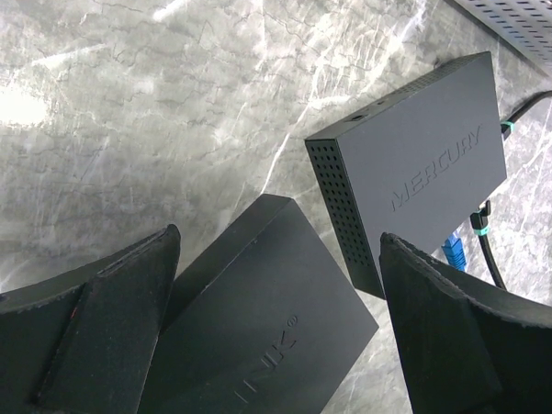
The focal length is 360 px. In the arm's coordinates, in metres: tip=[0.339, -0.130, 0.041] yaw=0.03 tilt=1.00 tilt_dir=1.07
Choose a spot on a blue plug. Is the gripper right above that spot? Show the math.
Blue plug: pixel (454, 252)
Where the gripper would land: (273, 237)
Offset right in the picture ≈ 0.164 m
Offset up in the picture ≈ -0.030 m
Picture right, in the arm's axes = (cos(yaw), sin(yaw)) = (cos(0.03), sin(0.03)) = (1.000, 0.030)
Picture up, in the arm's axes = (-sin(yaw), cos(yaw)) = (-0.030, 1.000)
Move = offset right · picture right + offset up · picture up = 0.164 · (1.000, 0.030) + (-0.030) · (-0.030, 1.000) = (0.165, -0.025) m
New position = tip + move = (0.339, -0.130) + (0.165, -0.025) = (0.504, -0.155) m
Length of the move = √(0.165² + (-0.025)²) = 0.167 m
Lined up (within 0.02 m)? 0.167 ≥ 0.02, so no
